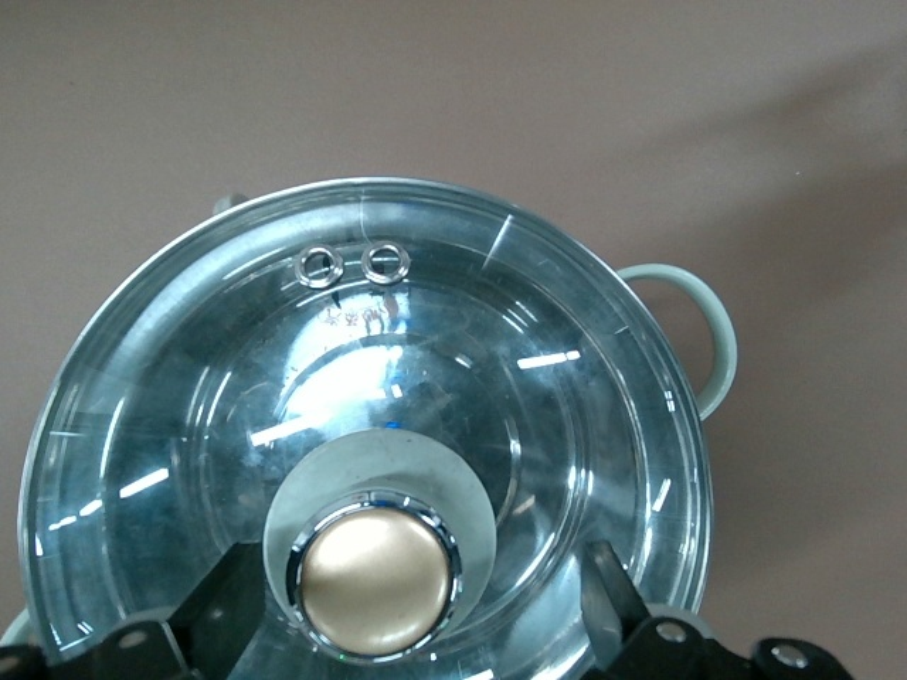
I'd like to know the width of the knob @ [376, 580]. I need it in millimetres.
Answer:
38 mm
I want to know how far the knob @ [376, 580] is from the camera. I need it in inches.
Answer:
5.4 in
